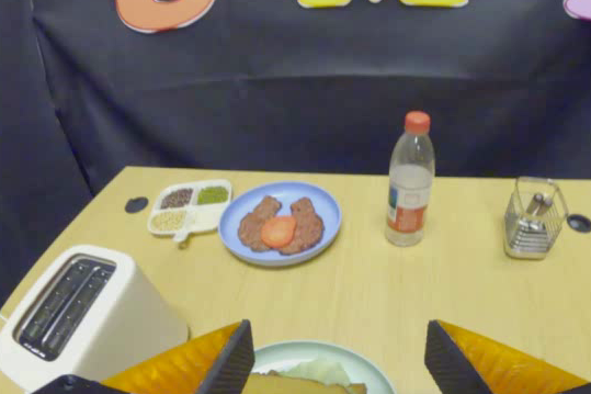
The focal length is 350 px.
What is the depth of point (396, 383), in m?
0.331
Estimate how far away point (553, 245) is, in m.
0.512
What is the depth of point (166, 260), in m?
0.514
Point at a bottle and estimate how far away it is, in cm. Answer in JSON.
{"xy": [410, 161], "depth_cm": 45.5}
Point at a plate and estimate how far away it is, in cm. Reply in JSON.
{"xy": [284, 192], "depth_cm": 64.4}
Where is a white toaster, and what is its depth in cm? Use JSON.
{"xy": [94, 321], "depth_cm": 22.9}
